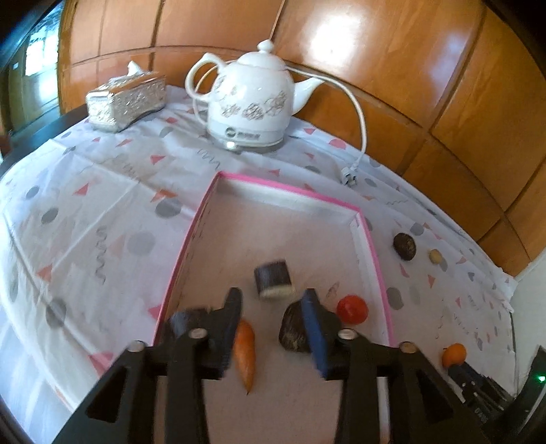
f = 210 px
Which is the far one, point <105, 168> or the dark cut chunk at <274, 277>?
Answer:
That would be point <105, 168>.
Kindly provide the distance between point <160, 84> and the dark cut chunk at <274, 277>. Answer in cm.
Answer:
Just about 48.1 cm.
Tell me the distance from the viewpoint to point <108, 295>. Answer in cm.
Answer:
Maybe 13.5 cm.
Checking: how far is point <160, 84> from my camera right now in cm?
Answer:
Depth: 32.7 cm.
